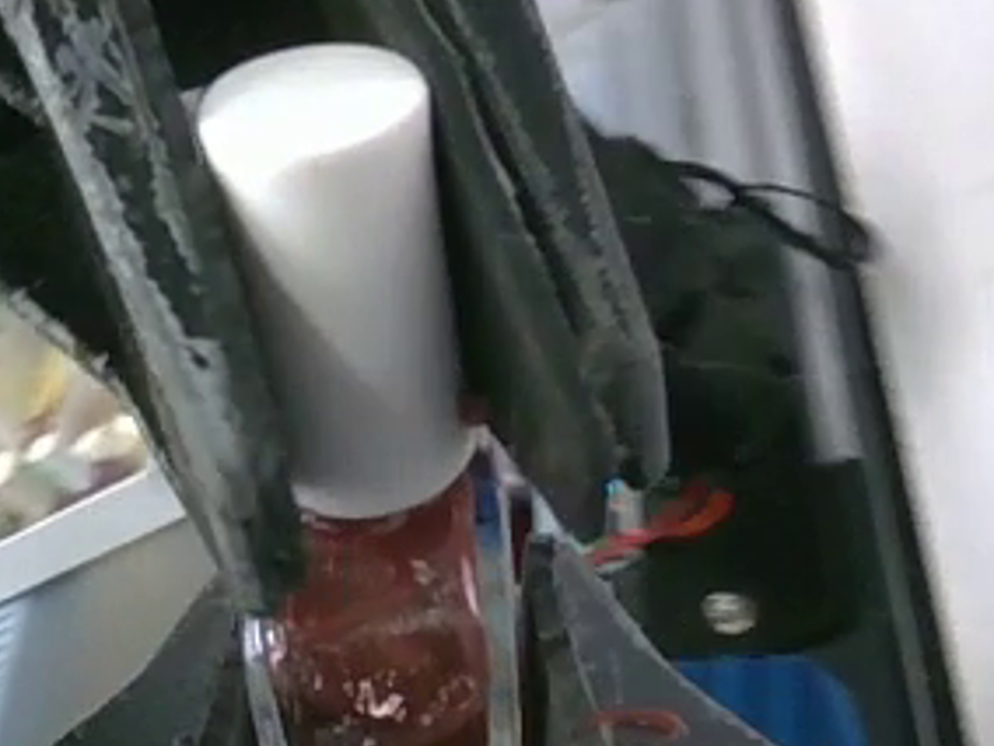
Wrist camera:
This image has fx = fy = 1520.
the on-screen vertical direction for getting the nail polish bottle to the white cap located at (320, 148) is up
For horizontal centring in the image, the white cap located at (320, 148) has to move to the right.
